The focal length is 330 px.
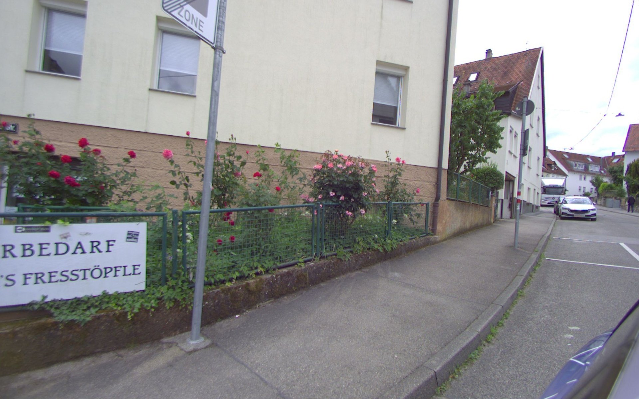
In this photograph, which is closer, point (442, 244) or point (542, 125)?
point (442, 244)

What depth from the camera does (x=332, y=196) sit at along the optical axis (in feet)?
16.5

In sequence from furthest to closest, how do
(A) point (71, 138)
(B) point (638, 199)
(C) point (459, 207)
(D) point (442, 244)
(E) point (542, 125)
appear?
(B) point (638, 199) → (E) point (542, 125) → (C) point (459, 207) → (D) point (442, 244) → (A) point (71, 138)

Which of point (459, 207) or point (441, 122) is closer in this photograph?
point (441, 122)

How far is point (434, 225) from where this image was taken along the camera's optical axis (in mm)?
8106

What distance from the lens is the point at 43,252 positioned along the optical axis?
2.64 m

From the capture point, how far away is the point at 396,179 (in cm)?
690

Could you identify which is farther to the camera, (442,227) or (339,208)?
(442,227)

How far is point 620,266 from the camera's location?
6.83 m

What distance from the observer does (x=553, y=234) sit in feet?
38.7

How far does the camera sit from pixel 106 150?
6510 millimetres

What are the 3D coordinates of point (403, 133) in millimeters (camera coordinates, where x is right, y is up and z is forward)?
(2149, 1451, 8001)

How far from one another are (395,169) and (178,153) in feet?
15.5

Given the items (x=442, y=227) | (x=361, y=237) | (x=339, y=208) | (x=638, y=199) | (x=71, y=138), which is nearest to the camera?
(x=339, y=208)

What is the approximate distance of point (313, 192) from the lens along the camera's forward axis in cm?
547

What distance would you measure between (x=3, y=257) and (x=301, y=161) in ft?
17.9

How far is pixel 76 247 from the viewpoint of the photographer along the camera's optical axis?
2.74 m

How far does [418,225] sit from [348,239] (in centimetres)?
336

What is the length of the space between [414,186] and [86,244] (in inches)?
271

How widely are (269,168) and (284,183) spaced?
0.50 meters

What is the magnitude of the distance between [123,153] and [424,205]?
651cm

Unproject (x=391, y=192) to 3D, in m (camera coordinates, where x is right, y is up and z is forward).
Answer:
(1.64, 0.08, 7.11)

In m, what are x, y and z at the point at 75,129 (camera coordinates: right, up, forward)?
(-4.64, 1.23, 6.38)
